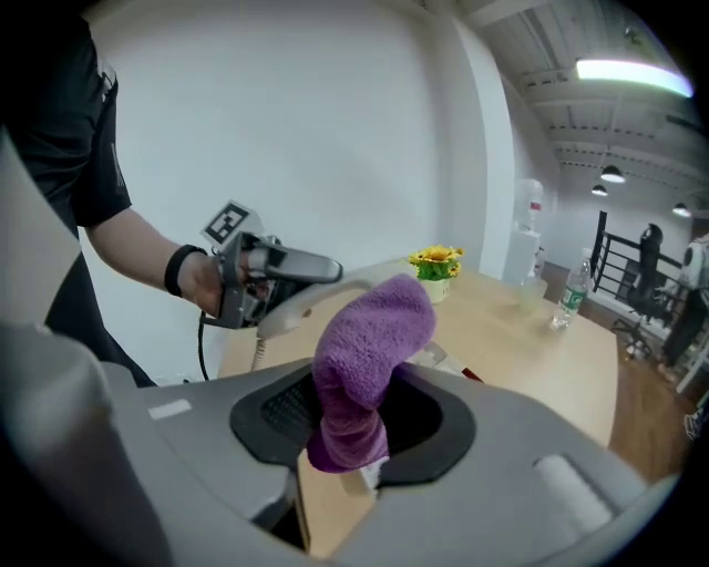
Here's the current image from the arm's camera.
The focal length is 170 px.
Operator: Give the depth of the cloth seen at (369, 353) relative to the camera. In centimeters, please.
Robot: 8.1 centimeters, roughly.
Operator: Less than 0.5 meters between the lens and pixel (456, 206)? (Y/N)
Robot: N
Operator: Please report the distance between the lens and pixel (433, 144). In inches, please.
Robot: That's 31.6 inches.
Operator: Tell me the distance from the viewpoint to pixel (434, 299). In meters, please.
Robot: It's about 0.497 meters away.
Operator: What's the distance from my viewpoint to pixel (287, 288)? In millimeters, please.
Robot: The depth is 207 millimeters.
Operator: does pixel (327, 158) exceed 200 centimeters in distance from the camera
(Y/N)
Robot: N
